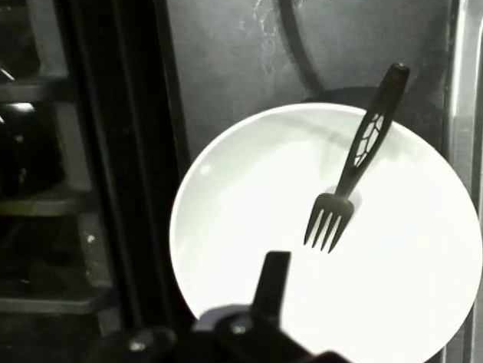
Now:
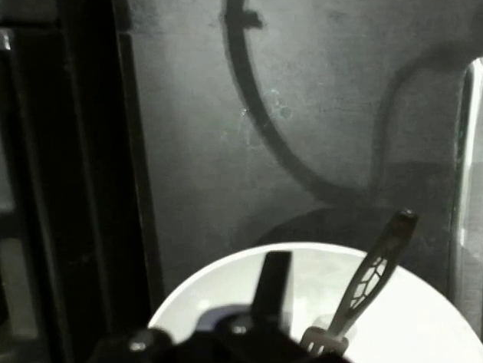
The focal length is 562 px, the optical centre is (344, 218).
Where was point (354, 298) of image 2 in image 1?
[357, 156]
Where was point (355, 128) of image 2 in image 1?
[358, 14]
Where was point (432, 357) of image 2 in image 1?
[425, 211]
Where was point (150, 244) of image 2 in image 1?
[178, 127]
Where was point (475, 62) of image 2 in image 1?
out of view
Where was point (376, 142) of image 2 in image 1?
[377, 27]
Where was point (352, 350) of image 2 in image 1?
[357, 217]
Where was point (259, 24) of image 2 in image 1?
out of view
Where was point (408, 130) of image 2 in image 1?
[405, 15]
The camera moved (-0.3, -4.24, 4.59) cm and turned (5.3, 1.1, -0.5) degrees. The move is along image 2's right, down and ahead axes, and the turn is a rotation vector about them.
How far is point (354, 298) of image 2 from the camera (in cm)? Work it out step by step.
Match in image 1: (357, 156)
Lens distortion: small
Corrected for the turn = (357, 156) rotated by (-5.3, -1.1, 0.5) degrees = (346, 208)
Parallax in y = 208 - 298 = -90 px
Pixels from centre = 208 - 218 = -10 px
Depth = (focal length × move down - pixels from centre × move ahead) / parallax = (562 × (-4.24) - (-10) × 4.59) / (-90) = (-2382.88 - (-45.9)) / (-90) = -2336.98 / (-90) = 26.0 cm
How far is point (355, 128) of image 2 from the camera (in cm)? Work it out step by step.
Match in image 1: (358, 14)
Lens distortion: small
Corrected for the turn = (358, 14) rotated by (-5.3, -1.1, 0.5) degrees = (348, 71)
Parallax in y = 71 - 128 = -57 px
Pixels from centre = 71 - 218 = -147 px
Depth = (focal length × move down - pixels from centre × move ahead) / parallax = (562 × (-4.24) - (-147) × 4.59) / (-57) = (-2382.88 - (-674.73)) / (-57) = -1708.15 / (-57) = 30.0 cm
